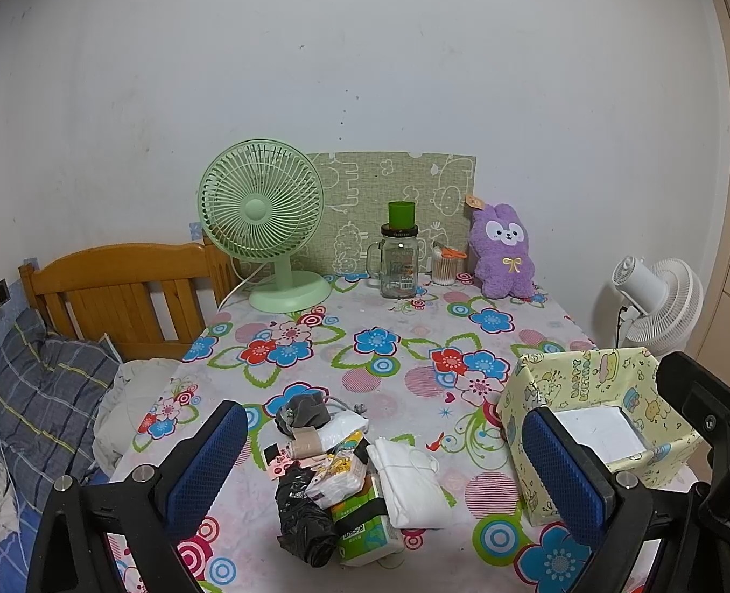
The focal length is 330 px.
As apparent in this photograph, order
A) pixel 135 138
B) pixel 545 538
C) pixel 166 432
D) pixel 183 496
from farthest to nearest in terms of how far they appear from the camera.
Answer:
pixel 135 138, pixel 166 432, pixel 545 538, pixel 183 496

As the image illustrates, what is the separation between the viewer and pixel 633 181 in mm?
660

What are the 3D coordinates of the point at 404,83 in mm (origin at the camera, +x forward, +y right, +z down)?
(601, 77, -457)

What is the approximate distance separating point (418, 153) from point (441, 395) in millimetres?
517

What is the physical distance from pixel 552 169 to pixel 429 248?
37.1 cm

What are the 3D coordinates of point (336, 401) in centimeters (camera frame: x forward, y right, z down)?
(40.2, -3.7, 13.2)

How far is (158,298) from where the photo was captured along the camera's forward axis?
793 millimetres

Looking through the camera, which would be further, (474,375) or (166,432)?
(474,375)

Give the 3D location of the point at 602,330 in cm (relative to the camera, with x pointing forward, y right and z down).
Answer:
(86.6, 76.0, 10.2)

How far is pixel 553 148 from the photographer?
64.7cm

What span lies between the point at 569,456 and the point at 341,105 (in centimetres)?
72.2

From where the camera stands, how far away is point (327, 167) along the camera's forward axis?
685mm

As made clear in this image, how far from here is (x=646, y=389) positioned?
28.0cm

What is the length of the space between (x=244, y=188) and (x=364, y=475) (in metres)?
0.434

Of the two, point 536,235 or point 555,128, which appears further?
point 536,235

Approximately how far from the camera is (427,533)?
237 millimetres

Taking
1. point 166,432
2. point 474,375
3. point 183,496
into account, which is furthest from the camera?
point 474,375

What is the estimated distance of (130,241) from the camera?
727 millimetres

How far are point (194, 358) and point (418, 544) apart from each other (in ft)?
1.418

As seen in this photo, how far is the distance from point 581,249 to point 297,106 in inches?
31.36

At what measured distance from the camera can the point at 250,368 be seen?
0.466 metres

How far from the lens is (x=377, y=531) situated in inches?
8.10

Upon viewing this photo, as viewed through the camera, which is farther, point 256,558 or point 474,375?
point 474,375
